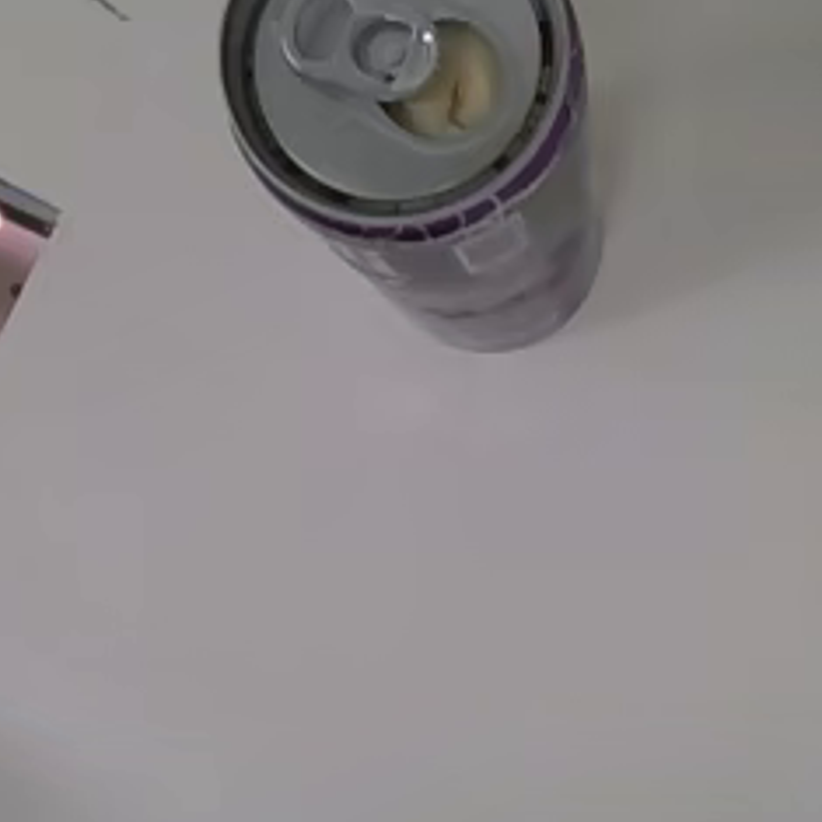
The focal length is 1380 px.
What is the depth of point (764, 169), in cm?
35.6
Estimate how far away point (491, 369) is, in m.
0.36
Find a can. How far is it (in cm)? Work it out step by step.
Position in the image: (404, 64)
Endpoints: (240, 139), (584, 100)
Size in the image = sqrt((584 - 240)**2 + (139 - 100)**2) = 346 px
Physical size ~ 5.3 cm
Distance from the camera = focal length * physical size / size in the image = 1380 * 5.3 / 346 = 21.1 cm
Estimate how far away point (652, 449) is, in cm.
35.2
